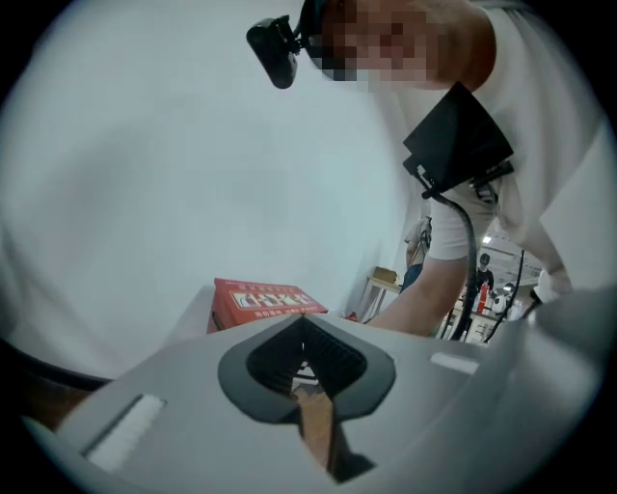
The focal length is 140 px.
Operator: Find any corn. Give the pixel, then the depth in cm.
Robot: not found
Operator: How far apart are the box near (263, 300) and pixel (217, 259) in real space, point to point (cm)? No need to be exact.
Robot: 18 cm
